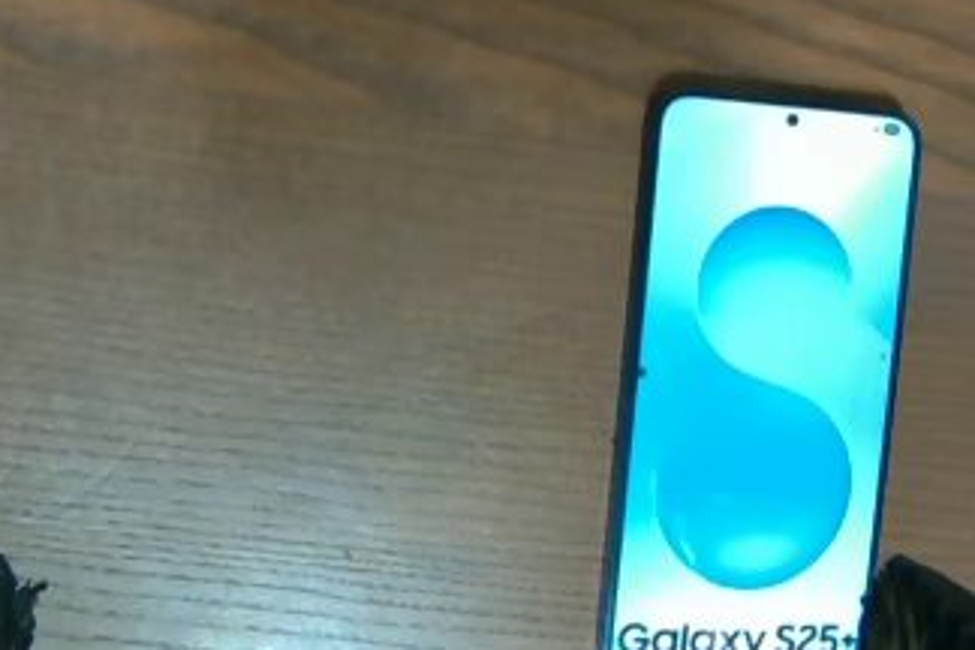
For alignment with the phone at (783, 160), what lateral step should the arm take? Just about 8.7 centimetres right.
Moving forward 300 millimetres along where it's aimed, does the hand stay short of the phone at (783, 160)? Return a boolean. false
